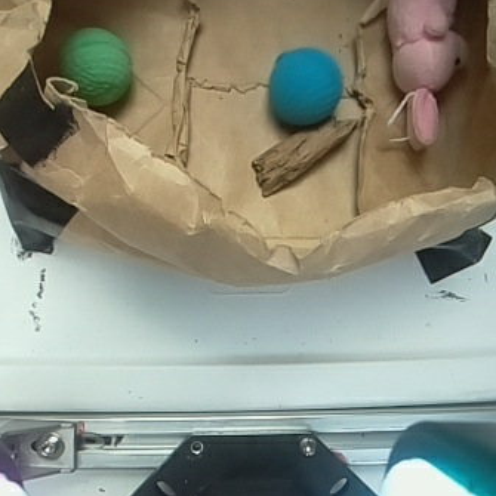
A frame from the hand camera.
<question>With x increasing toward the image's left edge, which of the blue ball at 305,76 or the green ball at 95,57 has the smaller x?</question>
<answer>the blue ball</answer>
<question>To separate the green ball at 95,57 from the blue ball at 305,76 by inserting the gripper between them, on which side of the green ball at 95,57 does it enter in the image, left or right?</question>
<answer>right</answer>
